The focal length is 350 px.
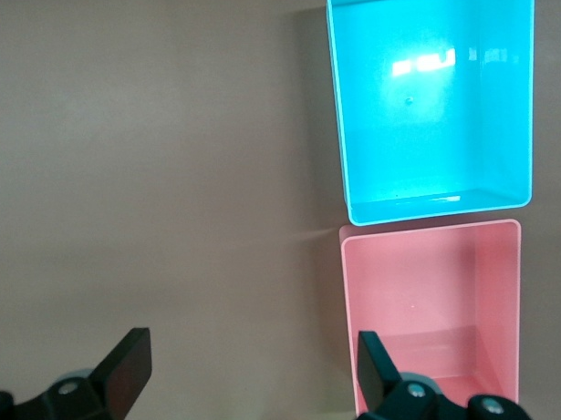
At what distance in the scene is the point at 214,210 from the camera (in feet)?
1.888

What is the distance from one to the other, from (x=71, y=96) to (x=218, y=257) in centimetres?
34.5

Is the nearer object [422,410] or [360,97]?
[422,410]

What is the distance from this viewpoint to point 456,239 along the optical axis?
570 mm

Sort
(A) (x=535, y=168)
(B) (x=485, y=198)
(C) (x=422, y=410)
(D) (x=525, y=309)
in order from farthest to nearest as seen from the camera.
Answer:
(D) (x=525, y=309), (A) (x=535, y=168), (B) (x=485, y=198), (C) (x=422, y=410)

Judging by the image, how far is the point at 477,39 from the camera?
0.514 metres

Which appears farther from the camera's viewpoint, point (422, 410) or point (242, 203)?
point (242, 203)

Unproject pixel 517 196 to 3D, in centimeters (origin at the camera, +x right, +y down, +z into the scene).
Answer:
(32.0, -1.8, 47.2)

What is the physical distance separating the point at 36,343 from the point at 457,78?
0.838m

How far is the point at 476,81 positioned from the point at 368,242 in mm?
293

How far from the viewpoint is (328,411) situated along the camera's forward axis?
0.638m

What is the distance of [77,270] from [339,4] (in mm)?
601

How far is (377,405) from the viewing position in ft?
0.387

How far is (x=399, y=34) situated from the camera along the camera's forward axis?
1.694 feet

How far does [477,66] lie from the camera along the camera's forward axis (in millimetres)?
521

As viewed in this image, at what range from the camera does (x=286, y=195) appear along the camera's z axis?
0.567m

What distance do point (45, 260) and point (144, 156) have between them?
0.258 metres

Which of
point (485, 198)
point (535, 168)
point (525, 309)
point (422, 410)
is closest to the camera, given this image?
point (422, 410)

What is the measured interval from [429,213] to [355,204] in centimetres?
12.5

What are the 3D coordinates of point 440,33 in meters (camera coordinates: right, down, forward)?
(0.235, -0.260, 0.514)

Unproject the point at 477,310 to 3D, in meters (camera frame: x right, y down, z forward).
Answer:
(0.331, 0.169, 0.589)

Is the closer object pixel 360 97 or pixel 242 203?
pixel 360 97

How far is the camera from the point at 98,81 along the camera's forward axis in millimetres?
544
